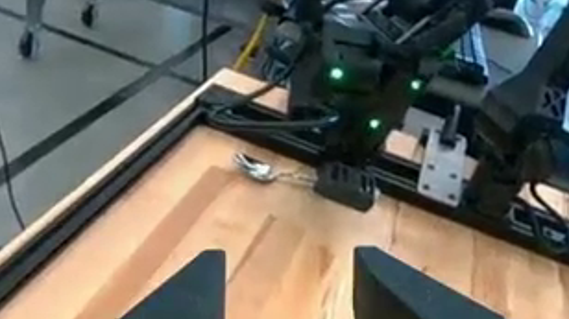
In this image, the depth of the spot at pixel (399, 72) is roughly 2 feet.
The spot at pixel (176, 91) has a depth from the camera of 10 feet.
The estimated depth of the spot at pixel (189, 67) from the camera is 11 feet.
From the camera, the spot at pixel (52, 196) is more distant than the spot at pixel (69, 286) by 5 feet.
